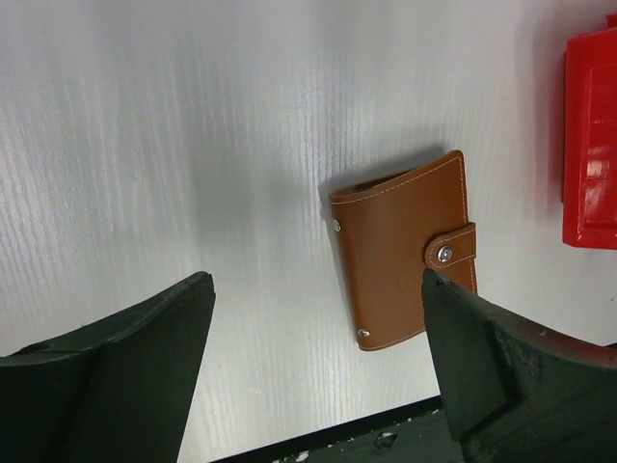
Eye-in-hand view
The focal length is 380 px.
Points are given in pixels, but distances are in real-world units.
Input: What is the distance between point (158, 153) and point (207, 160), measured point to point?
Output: About 0.8 in.
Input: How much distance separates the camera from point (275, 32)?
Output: About 6.3 in.
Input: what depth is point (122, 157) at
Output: About 6.2 in.
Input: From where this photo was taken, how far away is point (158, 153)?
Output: About 6.4 in.
